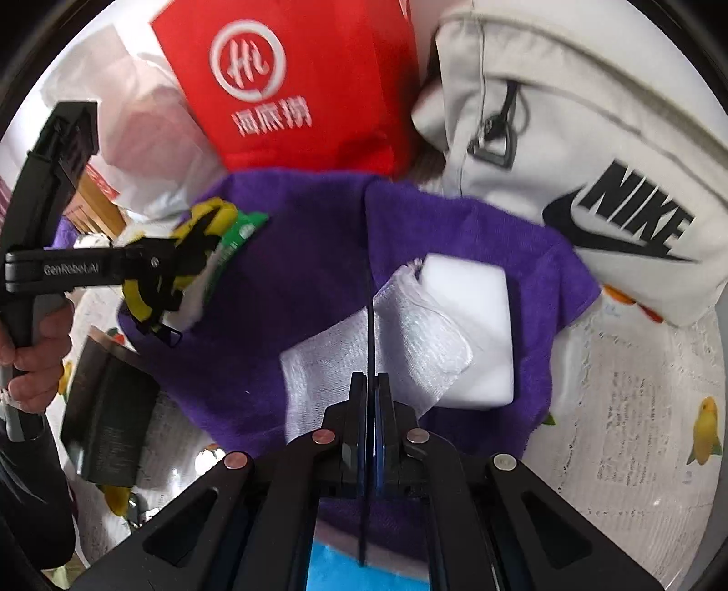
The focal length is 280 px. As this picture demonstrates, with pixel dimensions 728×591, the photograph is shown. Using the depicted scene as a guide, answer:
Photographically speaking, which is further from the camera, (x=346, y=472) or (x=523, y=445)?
(x=523, y=445)

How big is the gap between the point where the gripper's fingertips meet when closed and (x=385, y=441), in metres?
0.055

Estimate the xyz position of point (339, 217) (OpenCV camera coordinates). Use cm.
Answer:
(-2.5, -7.3, 21.5)

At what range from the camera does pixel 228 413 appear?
155 millimetres

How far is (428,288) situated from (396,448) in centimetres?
9.3

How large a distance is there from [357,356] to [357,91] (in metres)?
0.196

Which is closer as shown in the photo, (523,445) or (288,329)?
(523,445)

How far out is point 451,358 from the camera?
123 mm

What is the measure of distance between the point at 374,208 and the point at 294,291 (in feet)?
0.280

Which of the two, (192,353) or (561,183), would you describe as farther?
(192,353)

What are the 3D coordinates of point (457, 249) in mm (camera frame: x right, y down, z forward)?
(58, -40, 178)

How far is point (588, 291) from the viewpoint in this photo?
141mm

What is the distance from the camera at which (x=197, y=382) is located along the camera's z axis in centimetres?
16.6

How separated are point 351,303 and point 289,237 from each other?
93 mm

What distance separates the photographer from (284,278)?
0.695 feet

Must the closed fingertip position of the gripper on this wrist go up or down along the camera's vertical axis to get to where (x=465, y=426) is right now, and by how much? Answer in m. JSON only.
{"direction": "down", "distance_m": 0.027}

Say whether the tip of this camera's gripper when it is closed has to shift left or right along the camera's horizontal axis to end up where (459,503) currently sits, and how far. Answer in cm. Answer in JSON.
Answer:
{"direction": "right", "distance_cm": 1.9}

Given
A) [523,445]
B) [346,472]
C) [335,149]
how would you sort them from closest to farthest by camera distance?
[346,472], [523,445], [335,149]

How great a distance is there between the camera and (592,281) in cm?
14.1

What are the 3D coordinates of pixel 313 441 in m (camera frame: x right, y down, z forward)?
(-0.016, 0.039, 0.074)

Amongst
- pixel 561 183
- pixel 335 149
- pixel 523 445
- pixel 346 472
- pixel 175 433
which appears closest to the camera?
pixel 346 472

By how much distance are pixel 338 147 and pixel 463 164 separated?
0.115 metres

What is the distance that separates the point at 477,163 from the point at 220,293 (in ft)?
0.744

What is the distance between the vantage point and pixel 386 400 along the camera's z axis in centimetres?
9.8

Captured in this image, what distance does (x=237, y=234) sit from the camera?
24.7 cm

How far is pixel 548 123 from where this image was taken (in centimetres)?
11.7

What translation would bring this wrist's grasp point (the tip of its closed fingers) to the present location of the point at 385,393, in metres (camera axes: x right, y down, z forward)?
(0.005, -0.005, -0.027)
